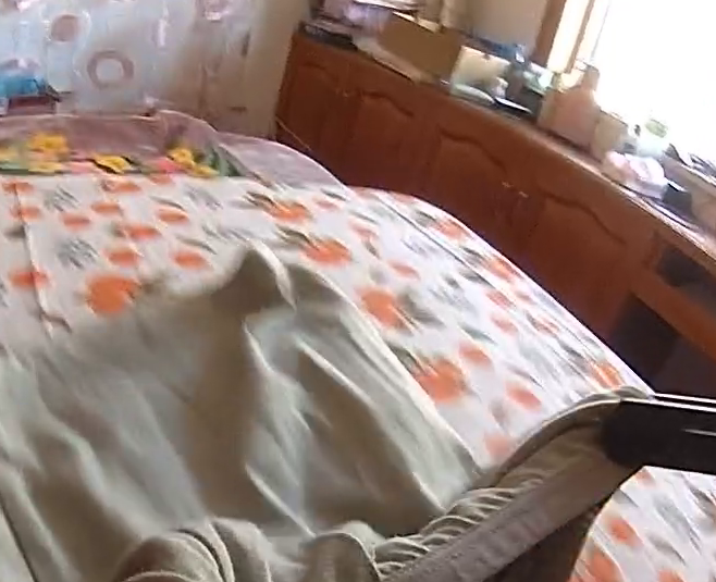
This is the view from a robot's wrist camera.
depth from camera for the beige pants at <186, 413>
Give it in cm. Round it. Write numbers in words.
Twenty-four centimetres
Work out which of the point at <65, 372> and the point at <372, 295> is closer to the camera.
The point at <65, 372>
